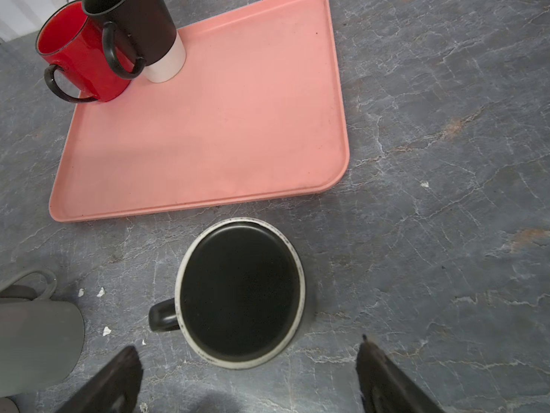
In a left-to-right scan of the image, is the black mug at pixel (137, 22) met after or before the midpoint?
[A] after
[B] before
B
To come at the black mug from its side facing away from the gripper, should you approach it from its right or left, in the camera's view?
[A] right
[B] left
B
